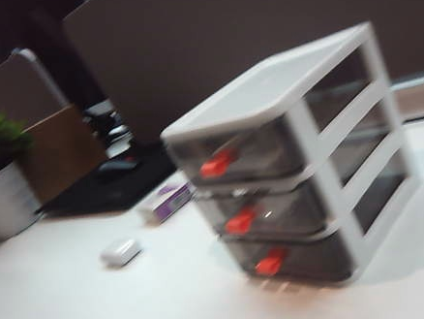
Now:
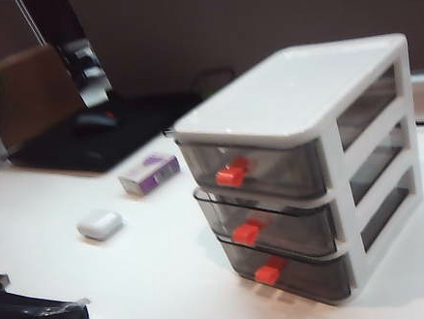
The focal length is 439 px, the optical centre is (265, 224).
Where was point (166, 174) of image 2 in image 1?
[179, 202]
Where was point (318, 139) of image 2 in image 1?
[286, 114]
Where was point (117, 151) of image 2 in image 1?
[136, 189]
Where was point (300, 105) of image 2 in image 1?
[273, 93]
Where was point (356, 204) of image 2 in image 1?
[344, 182]
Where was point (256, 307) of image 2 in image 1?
[263, 301]
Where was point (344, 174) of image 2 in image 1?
[321, 150]
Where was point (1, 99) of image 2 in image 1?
[32, 159]
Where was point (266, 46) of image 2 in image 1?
hidden
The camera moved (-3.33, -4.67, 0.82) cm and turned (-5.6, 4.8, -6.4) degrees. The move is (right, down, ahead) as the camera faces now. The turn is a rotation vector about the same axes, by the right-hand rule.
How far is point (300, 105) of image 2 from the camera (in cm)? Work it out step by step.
Match in image 1: (273, 93)
Lens distortion: small
Corrected for the turn = (273, 93) rotated by (5.6, -4.8, 6.4) degrees = (253, 44)
Parallax in y = 44 - 105 = -61 px
Pixels from centre = 44 - 224 = -180 px
Depth = (focal length · move down - pixels from centre · move ahead) / parallax = (439 · (-4.67) - (-180) · 0.82) / (-61) = (-2050.13 - (-147.6)) / (-61) = -1902.53 / (-61) = 31.2 cm
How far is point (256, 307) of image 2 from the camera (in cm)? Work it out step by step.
Match in image 1: (263, 301)
Lens distortion: small
Corrected for the turn = (263, 301) rotated by (5.6, -4.8, 6.4) degrees = (220, 255)
Parallax in y = 255 - 307 = -52 px
Pixels from centre = 255 - 224 = 31 px
Depth = (focal length · move down - pixels from centre · move ahead) / parallax = (439 · (-4.67) - 31 · 0.82) / (-52) = (-2050.13 - 25.42) / (-52) = -2075.55 / (-52) = 39.9 cm
